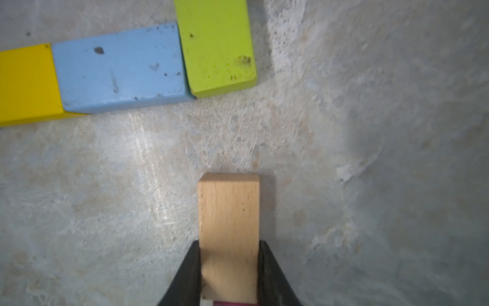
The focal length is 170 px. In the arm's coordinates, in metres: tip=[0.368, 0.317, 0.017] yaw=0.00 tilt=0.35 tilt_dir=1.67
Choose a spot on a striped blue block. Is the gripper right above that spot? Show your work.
Striped blue block: pixel (123, 70)
Going straight down, the gripper lands at: (234, 250)
Gap right in the image ≈ -0.051 m
Gap up in the image ≈ 0.087 m
Image right, in the arm's axes = (cos(yaw), sin(yaw)) = (cos(0.00), sin(0.00)) = (1.000, 0.000)
Image up, in the arm's axes = (-sin(yaw), cos(yaw)) = (0.000, 1.000)
Move = gap right × image right + gap up × image up = -0.051 × (1.000, 0.000) + 0.087 × (0.000, 1.000) = (-0.051, 0.087) m
New position = tip + move = (0.368, 0.317) + (-0.051, 0.087) = (0.317, 0.404) m
Length of the move = √((-0.051)² + 0.087²) = 0.101 m
Lined up (within 0.02 m)? 0.101 ≥ 0.02, so no
